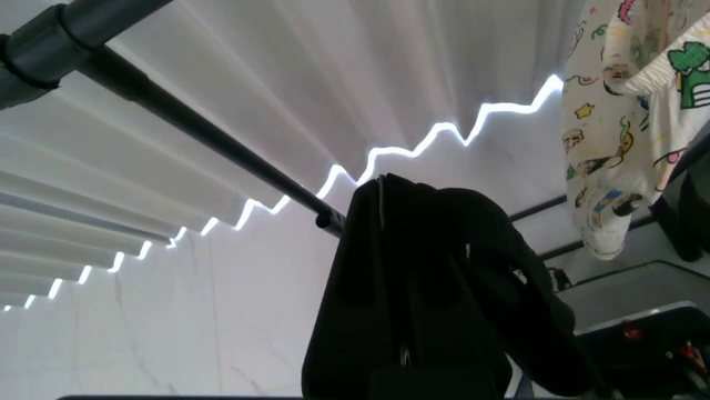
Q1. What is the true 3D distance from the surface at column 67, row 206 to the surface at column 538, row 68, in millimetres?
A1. 1702 mm

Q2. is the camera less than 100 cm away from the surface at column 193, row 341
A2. no

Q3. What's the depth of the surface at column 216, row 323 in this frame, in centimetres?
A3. 140.0 cm

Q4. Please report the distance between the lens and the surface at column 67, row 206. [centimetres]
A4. 127.9 cm

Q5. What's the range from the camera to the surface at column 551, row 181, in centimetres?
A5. 113.9 cm

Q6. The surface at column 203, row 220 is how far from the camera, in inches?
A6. 61.4 in

